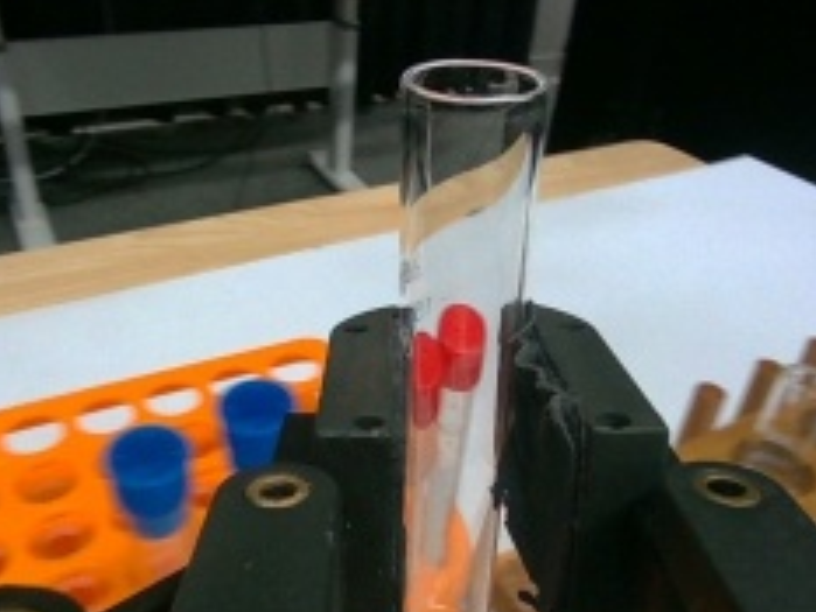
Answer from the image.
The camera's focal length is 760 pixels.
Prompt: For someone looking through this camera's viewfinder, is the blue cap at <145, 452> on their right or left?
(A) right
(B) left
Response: B

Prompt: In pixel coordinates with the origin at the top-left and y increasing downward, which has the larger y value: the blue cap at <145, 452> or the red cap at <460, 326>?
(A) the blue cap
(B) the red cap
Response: A

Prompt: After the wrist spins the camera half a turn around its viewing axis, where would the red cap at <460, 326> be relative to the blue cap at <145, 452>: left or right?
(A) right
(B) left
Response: B

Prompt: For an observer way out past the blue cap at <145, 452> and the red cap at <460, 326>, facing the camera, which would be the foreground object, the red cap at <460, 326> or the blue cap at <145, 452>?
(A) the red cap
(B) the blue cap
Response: B

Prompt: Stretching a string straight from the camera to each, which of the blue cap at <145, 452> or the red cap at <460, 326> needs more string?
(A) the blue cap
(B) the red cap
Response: A

